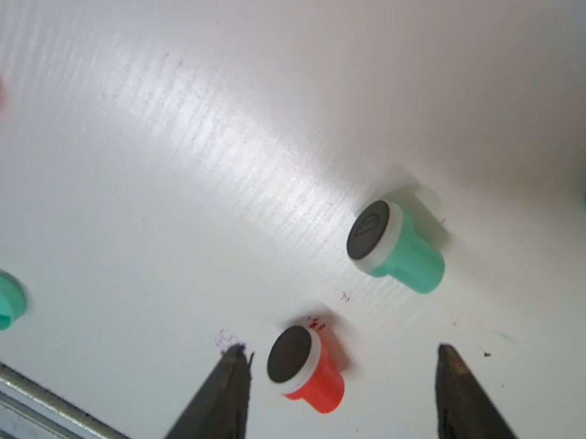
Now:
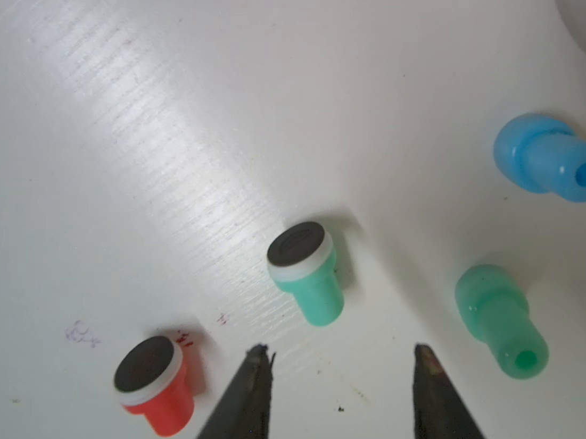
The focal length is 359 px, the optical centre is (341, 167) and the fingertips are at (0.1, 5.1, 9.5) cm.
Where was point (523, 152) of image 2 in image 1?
out of view
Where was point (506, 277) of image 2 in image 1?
out of view
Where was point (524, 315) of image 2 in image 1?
out of view
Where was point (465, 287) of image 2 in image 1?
out of view
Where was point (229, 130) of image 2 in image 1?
[297, 113]
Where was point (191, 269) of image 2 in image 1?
[302, 259]
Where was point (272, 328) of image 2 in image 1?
[393, 295]
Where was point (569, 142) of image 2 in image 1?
out of view
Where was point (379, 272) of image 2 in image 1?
[481, 217]
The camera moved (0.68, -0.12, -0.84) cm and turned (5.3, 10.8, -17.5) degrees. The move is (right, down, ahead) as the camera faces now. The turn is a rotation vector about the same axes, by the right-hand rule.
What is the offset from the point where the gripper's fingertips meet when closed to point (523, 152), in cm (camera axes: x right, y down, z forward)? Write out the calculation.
Match in image 1: out of view, so can't triangulate
Estimated depth ≈ 12.8 cm
Right of the camera = (x − centre x) × depth ÷ focal length = (523 − 341) × 12.8 ÷ 359 = 6.5 cm
Down from the camera = (y − centre y) × depth ÷ focal length = (152 − 167) × 12.8 ÷ 359 = -0.5 cm
From the fingertips = (right, down, depth) − fingertips = (6.5, -0.5, 12.8) − (0.1, 5.1, 9.5) = (6.4, -5.6, 3.3) cm
If I closed now, would that point be between the fingertips? no
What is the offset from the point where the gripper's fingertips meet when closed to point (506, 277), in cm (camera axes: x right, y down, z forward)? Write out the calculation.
Match in image 1: out of view, so can't triangulate
Estimated depth ≈ 15.0 cm
Right of the camera ≈ 6.9 cm
Down from the camera ≈ 4.3 cm
From the fingertips = (right, down, depth) − fingertips = (6.9, 4.3, 15.0) − (0.1, 5.1, 9.5) = (6.8, -0.8, 5.5) cm
If I closed now, would that point be between the fingertips? no
